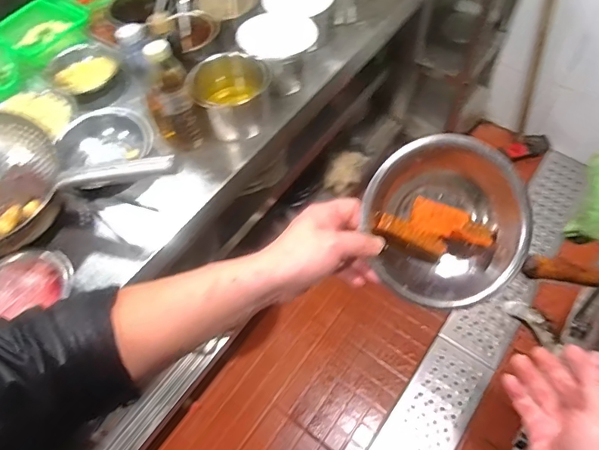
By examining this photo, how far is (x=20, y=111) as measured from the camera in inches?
39.28

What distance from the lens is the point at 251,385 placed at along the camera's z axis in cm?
152.0

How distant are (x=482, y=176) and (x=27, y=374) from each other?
0.423 metres

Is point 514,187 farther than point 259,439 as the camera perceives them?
No

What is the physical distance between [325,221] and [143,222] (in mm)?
539

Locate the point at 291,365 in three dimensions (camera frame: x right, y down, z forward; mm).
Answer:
(-28, 467, 1547)

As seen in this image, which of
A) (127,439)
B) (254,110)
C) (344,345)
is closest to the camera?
(254,110)

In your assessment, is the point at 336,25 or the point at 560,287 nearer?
the point at 336,25

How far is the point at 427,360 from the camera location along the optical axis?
5.032 ft

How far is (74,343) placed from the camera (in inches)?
13.84

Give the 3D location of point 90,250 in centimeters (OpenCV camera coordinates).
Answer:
(-37.4, 4.6, 82.5)

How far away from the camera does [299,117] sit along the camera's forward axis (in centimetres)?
104.1

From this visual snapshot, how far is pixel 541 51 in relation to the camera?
5.401ft

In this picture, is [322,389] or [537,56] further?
[537,56]

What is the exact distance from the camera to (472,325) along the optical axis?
5.159 ft

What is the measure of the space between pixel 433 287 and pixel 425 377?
1.152 m

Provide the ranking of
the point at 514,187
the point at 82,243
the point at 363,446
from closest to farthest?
the point at 514,187 → the point at 82,243 → the point at 363,446

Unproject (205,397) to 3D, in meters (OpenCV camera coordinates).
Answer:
(-0.302, 0.551, 1.488)

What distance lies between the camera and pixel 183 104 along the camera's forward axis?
86.0 cm

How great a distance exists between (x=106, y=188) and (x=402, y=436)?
111.7 centimetres

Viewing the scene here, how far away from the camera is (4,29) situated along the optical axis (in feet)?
3.669

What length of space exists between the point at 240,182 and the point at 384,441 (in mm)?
951

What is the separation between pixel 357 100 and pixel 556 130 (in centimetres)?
89.0
